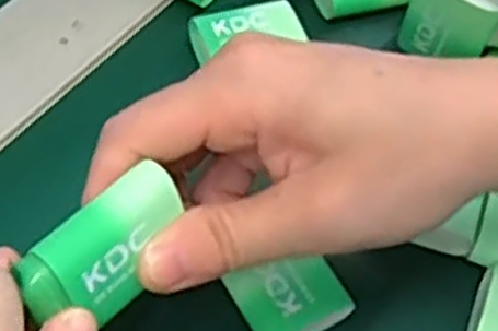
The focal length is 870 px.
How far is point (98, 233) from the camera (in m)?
0.23
